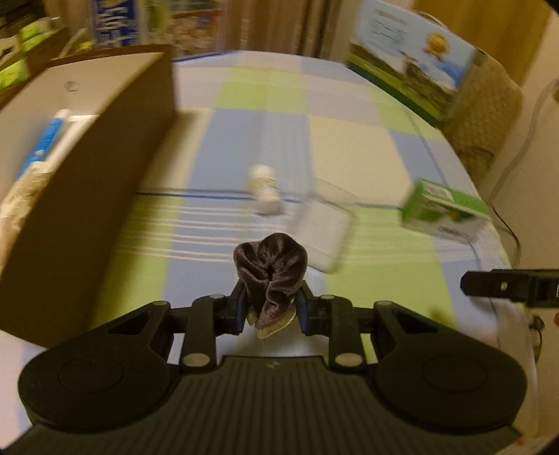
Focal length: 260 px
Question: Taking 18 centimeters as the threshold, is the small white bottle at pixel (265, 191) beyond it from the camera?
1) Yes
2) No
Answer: 1

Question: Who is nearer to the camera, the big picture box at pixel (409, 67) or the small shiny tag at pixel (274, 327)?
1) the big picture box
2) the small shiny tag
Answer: 2

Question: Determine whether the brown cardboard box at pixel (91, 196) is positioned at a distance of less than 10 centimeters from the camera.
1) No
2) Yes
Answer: 1

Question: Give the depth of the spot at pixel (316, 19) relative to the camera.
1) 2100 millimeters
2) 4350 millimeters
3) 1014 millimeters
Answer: 3

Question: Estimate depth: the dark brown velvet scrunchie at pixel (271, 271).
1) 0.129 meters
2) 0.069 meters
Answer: 1

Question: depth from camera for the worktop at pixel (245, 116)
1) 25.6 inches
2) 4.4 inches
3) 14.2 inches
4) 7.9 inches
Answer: 3

